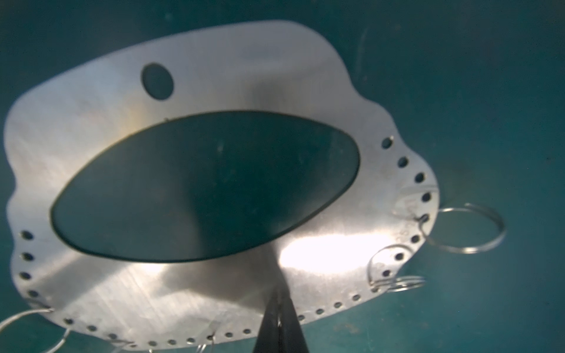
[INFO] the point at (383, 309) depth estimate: 10.2 centimetres
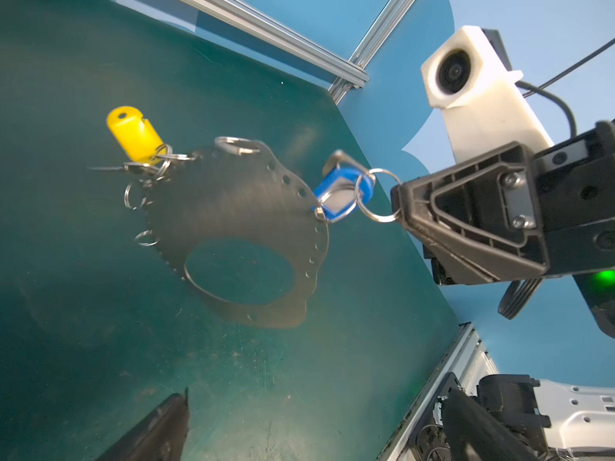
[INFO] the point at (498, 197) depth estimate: 12.8 centimetres
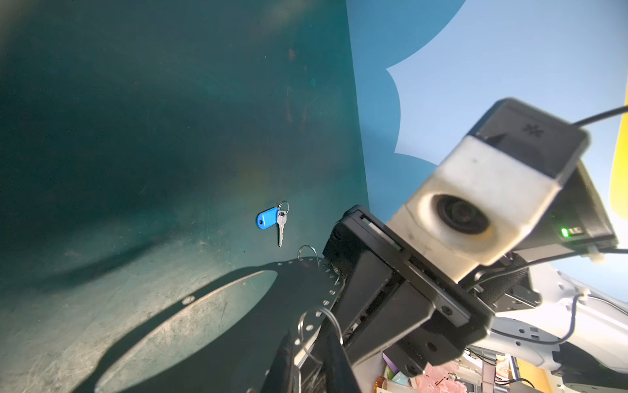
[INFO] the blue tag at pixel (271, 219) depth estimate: 32.7 centimetres
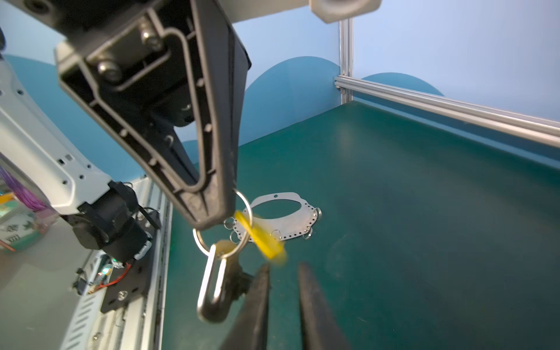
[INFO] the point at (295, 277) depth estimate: 29.8 centimetres
